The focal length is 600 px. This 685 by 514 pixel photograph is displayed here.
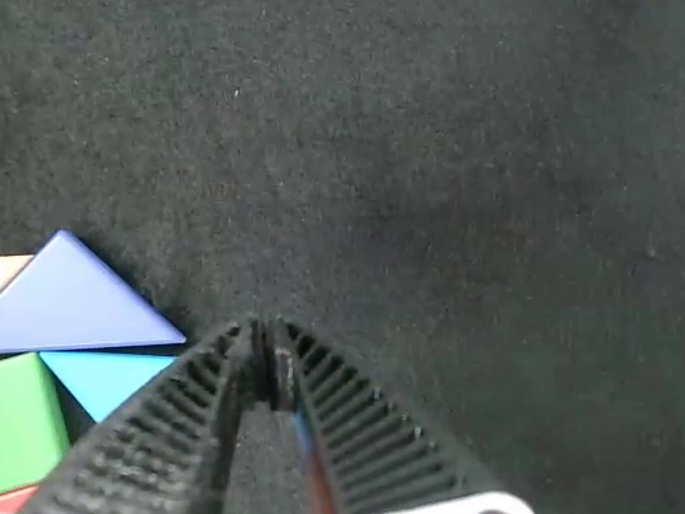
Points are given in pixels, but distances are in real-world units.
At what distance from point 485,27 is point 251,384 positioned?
138mm

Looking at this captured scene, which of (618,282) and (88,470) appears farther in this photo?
(618,282)

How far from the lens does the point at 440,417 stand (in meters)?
0.18

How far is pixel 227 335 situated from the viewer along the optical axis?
0.12 meters

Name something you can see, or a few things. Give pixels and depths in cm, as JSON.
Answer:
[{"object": "light blue triangle", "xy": [109, 378], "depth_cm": 17.1}]

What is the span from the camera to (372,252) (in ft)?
0.61

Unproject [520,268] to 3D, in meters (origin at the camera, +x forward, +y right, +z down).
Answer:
(0.188, 0.054, 0.003)

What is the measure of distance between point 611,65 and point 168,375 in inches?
6.58

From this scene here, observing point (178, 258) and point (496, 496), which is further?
point (178, 258)

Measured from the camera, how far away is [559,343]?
0.19 meters

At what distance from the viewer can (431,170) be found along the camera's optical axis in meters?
0.19

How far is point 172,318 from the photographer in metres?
0.18

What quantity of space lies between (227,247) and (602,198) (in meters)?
0.12

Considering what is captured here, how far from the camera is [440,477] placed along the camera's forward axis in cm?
8.8

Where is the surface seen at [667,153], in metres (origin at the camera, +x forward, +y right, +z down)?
(0.194, 0.101, -0.032)

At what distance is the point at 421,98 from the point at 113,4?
0.10 m

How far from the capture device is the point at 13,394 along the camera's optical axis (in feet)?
0.55
